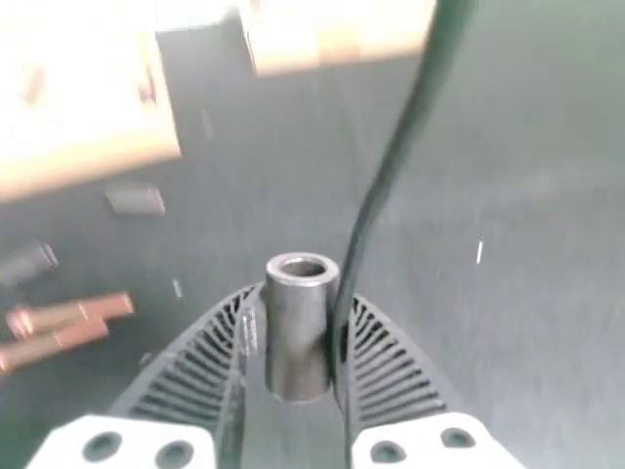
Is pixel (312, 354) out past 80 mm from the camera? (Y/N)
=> Y.
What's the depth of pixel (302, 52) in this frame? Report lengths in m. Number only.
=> 0.402
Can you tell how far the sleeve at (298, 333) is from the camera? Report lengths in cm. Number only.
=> 11.7
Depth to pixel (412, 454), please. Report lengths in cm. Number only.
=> 7.3
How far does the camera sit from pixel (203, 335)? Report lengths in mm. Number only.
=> 105
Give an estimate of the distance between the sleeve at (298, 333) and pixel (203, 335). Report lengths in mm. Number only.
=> 26
